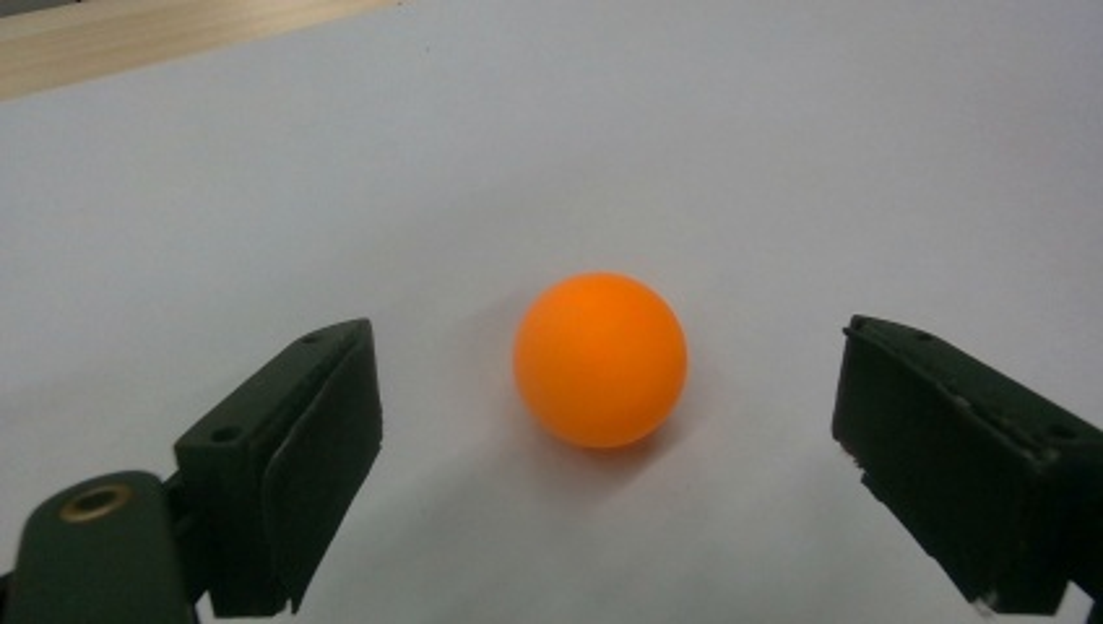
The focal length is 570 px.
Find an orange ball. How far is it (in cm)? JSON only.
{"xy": [599, 347], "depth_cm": 11.7}
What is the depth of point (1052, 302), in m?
0.176
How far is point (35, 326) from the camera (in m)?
0.147
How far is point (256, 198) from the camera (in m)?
0.176
